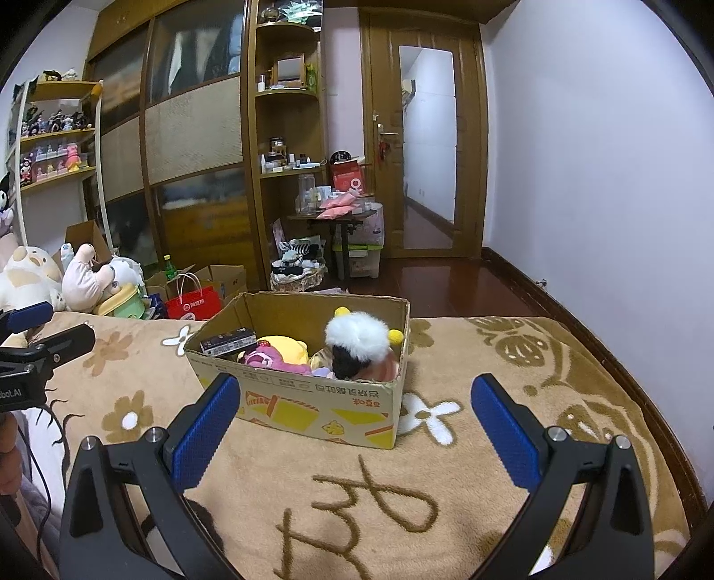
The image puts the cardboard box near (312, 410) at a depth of 26 centimetres.
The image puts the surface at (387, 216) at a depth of 191 centimetres.
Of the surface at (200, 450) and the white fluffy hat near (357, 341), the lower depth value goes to the surface at (200, 450).
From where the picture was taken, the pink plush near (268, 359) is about 29 centimetres away.
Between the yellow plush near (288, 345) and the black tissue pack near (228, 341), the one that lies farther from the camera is the yellow plush.
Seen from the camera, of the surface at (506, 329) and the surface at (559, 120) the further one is the surface at (559, 120).
